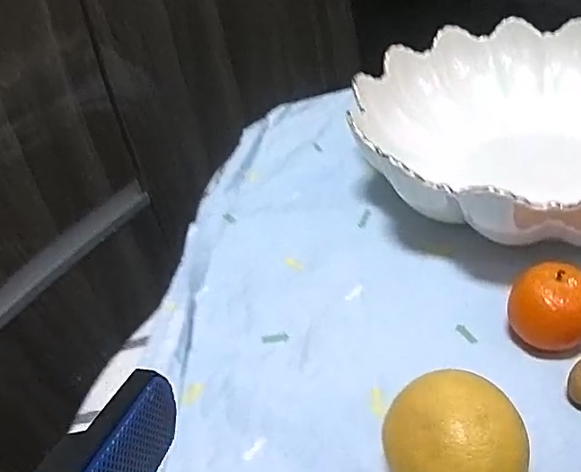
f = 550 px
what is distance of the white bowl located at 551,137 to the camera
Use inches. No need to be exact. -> 16 in.
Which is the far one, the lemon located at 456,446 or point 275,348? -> Point 275,348.
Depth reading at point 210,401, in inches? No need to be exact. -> 11 in.
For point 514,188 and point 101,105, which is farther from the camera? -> Point 101,105.
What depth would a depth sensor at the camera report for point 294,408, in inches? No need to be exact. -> 10 in.
